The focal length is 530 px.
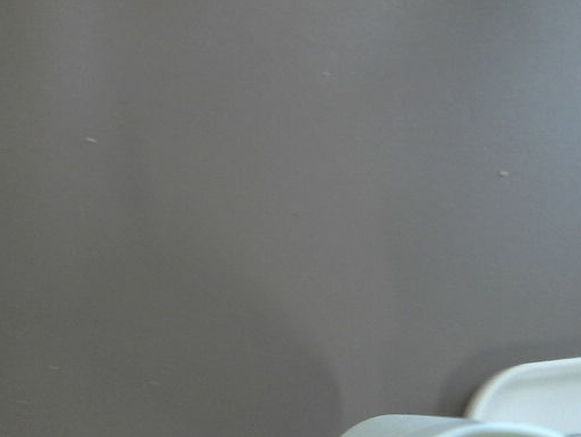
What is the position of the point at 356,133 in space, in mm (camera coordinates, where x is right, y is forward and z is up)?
(31, 248, 39)

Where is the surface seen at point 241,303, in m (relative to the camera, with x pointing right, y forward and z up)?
(-0.020, 0.220, -0.035)

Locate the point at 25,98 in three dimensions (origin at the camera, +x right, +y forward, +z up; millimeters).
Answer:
(-111, 225, 51)

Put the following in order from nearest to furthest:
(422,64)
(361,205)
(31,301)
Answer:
(31,301) < (361,205) < (422,64)

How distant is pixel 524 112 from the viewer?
0.268m

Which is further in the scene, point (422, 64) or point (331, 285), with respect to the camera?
point (422, 64)

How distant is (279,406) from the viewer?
0.697 feet

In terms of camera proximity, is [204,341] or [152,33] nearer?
[204,341]

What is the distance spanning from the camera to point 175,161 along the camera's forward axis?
0.754 feet

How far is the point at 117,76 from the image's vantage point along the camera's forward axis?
9.21 inches

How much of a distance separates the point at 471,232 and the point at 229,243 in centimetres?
11.1

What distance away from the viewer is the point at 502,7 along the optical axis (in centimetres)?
28.1

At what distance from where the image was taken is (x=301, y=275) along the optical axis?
22.7 centimetres

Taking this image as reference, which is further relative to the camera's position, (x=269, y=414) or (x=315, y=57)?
(x=315, y=57)

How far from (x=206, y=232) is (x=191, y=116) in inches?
2.07

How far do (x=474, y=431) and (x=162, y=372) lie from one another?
0.386 feet

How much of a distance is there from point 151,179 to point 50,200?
41 millimetres

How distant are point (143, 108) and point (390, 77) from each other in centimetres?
11.6

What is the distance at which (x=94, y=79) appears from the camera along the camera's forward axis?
0.232m

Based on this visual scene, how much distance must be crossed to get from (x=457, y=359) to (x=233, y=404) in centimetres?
9.9

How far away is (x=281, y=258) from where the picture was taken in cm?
22.8

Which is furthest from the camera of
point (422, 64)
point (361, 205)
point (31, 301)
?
point (422, 64)

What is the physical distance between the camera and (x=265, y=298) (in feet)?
0.728
